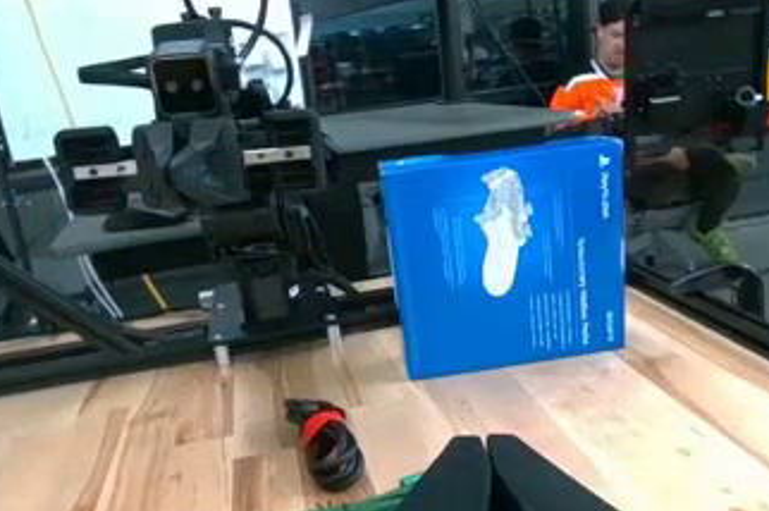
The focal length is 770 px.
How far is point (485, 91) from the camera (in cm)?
360.6
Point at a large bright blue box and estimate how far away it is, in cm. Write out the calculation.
Pixel: (507, 220)
Opposite edges: (394, 271), (624, 243)
Size in pixels = sqrt((624 - 394)**2 + (271 - 243)**2) = 232 px
True size ~ 18.4 cm
Depth = focal length * true size / size in pixels = 770 * 18.4 / 232 = 61.1 cm
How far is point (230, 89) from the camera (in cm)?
58.1
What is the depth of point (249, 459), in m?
0.534
